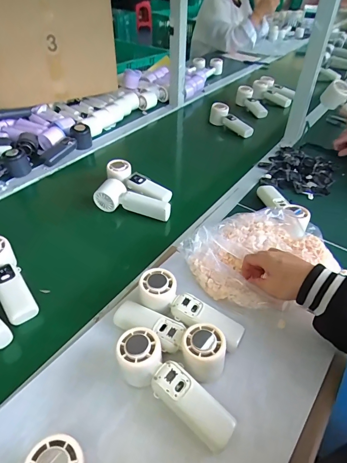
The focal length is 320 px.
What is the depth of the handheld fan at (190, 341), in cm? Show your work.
Opposite edges: (122, 303), (222, 371)
Real span ~ 16.6 cm
Span in the image = sqrt((222 - 122)**2 + (371 - 303)**2) = 121 px
Distance = focal length * real span / span in the image = 320 * 16.6 / 121 = 43.9 cm
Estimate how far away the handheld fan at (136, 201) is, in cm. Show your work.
Opposite edges: (96, 190), (167, 221)
Real span ~ 16.8 cm
Span in the image = sqrt((167 - 96)**2 + (221 - 190)**2) = 77 px
Distance = focal length * real span / span in the image = 320 * 16.8 / 77 = 69.8 cm
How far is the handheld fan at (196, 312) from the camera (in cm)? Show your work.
Opposite edges: (140, 279), (243, 334)
Real span ~ 17.4 cm
Span in the image = sqrt((243 - 140)**2 + (334 - 279)**2) = 117 px
Distance = focal length * real span / span in the image = 320 * 17.4 / 117 = 47.6 cm
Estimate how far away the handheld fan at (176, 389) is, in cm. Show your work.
Opposite edges: (121, 335), (224, 447)
Real span ~ 18.6 cm
Span in the image = sqrt((224 - 121)**2 + (447 - 335)**2) = 152 px
Distance = focal length * real span / span in the image = 320 * 18.6 / 152 = 39.2 cm
